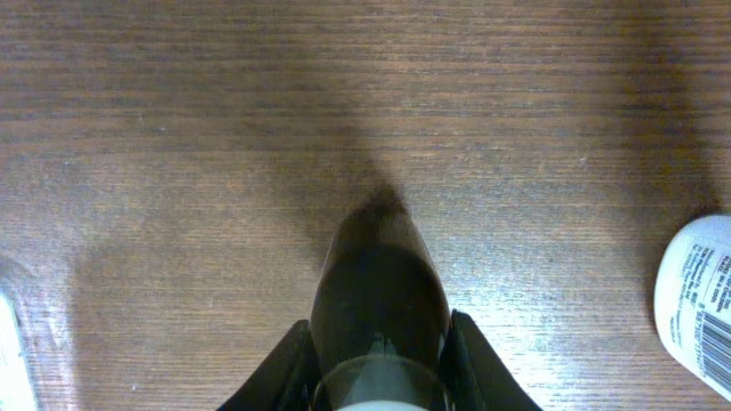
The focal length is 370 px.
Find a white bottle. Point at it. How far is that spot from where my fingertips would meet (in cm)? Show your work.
Where the fingertips would meet: pixel (361, 340), depth: about 9.5 cm
White bottle: pixel (693, 275), depth: about 13.0 cm
Forward = object depth - fingertip depth = 13.0 - 9.5 = 3.5 cm
Right of the fingertips: about 11.8 cm
Down from the fingertips: about -1.0 cm
Total distance = sqrt(forward^2 + right^2 + down^2) = sqrt(3.5^2 + 11.8^2 + (-1.0)^2) = 12.3 cm
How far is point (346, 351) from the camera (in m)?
0.064
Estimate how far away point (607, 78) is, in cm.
13.2
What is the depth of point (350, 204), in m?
0.143
